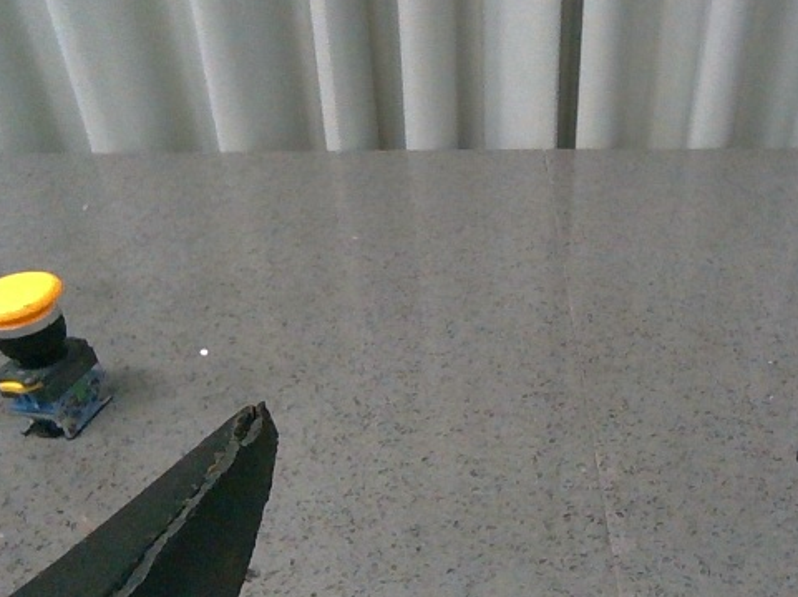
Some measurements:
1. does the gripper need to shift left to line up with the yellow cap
Yes.
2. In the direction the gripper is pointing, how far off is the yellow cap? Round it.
17 cm.
